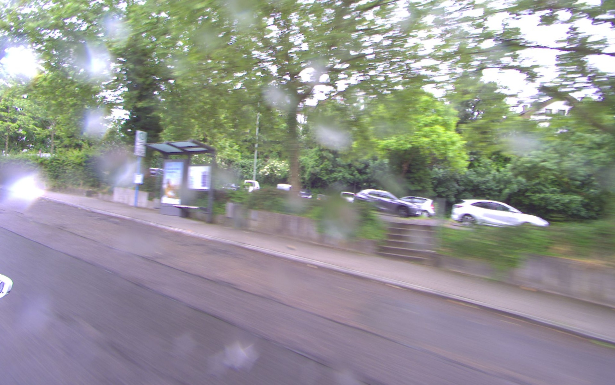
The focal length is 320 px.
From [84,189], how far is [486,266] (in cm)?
2098

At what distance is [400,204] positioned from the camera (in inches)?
766

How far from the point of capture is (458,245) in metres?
8.30

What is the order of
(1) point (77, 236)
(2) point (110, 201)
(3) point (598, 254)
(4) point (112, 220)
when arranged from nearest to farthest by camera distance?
(3) point (598, 254)
(1) point (77, 236)
(4) point (112, 220)
(2) point (110, 201)

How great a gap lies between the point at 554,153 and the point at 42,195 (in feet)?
112

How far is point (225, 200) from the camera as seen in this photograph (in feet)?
43.4

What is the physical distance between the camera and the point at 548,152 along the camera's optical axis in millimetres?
24660

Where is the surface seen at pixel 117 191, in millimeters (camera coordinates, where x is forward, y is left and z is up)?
(16524, 10015, 502)

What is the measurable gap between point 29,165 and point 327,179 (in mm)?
27864

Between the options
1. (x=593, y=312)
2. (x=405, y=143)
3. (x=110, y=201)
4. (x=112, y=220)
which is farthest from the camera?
(x=405, y=143)

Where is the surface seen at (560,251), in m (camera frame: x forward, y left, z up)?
(6.98, -5.55, -1.06)

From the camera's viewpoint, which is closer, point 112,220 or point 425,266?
point 425,266

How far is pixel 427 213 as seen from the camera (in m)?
23.7

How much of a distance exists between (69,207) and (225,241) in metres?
9.60

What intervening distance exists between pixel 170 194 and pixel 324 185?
2788 cm

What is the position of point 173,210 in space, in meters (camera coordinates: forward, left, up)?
(13.30, 5.69, -0.37)

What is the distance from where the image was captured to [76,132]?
1745cm

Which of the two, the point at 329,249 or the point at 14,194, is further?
the point at 14,194

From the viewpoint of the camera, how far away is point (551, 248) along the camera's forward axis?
7.13 metres

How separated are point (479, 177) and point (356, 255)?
34495 millimetres

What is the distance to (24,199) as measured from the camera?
15.2 metres

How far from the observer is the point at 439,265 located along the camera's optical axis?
322 inches

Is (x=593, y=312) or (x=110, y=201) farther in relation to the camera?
(x=110, y=201)
